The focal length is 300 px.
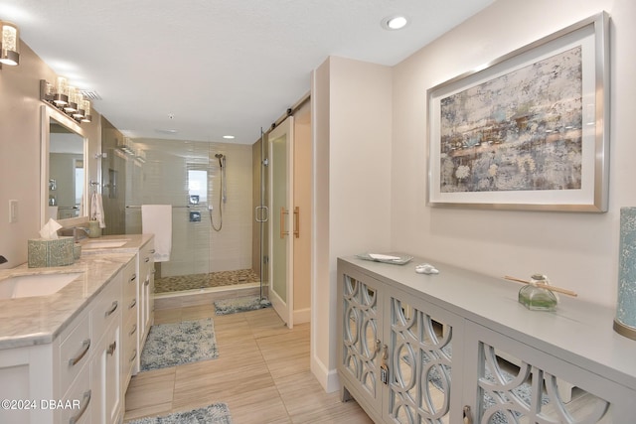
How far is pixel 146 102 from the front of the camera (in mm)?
2896

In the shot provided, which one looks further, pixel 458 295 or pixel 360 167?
pixel 360 167

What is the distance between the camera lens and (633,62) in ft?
3.38

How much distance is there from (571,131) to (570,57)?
0.29m

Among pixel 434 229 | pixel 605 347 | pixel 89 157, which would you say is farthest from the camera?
pixel 89 157

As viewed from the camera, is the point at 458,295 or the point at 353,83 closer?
the point at 458,295

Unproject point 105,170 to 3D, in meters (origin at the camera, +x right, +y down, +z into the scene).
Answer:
(-2.34, -0.46, 3.32)

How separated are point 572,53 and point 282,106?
7.98ft

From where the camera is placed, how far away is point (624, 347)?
0.78m

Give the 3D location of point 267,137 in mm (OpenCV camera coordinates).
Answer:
(-669, -993, 4020)

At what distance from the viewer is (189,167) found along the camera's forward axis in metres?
4.26

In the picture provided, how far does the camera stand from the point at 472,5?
1.52 m

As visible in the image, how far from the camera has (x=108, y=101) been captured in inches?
113

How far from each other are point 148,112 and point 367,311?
9.96 feet

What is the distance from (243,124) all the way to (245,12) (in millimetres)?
2348

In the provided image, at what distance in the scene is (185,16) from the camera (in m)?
1.57

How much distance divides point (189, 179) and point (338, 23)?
130 inches

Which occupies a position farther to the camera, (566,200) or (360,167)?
(360,167)

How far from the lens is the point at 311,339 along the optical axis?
234 cm

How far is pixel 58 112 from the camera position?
2.27 metres

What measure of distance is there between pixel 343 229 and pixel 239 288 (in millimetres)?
2566

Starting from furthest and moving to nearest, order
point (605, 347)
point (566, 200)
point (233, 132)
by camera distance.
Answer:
point (233, 132)
point (566, 200)
point (605, 347)

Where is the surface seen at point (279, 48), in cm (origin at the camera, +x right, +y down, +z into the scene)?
(-24, -104, 191)
